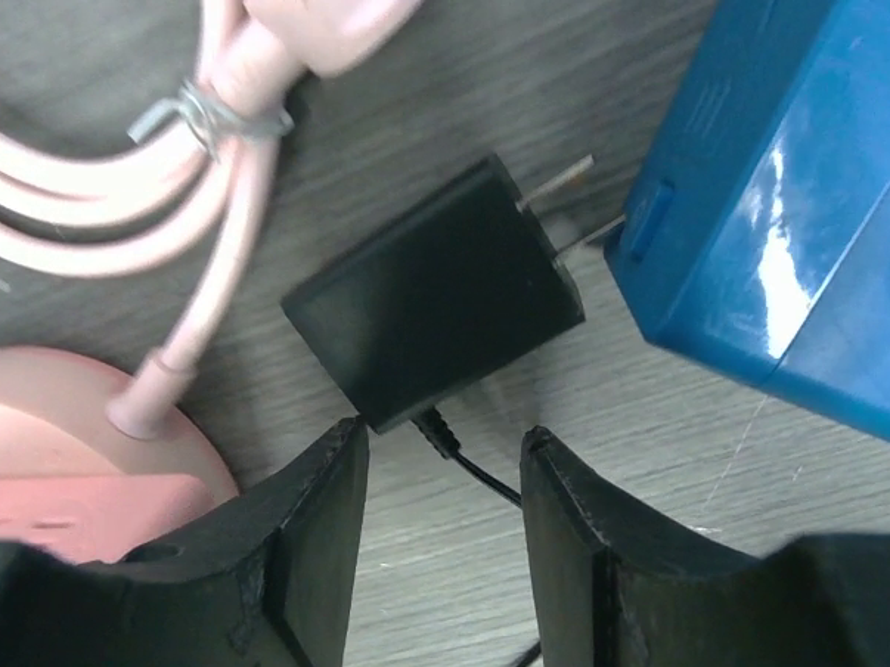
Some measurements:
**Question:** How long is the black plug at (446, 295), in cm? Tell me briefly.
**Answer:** Taking its longest dimension, the black plug at (446, 295) measures about 4.8 cm.

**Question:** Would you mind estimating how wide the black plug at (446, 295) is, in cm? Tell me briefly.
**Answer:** The physical width of the black plug at (446, 295) comes out to 3.2 cm.

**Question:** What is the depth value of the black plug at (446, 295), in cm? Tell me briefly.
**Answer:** The camera sees the black plug at (446, 295) at a depth of 11.5 cm.

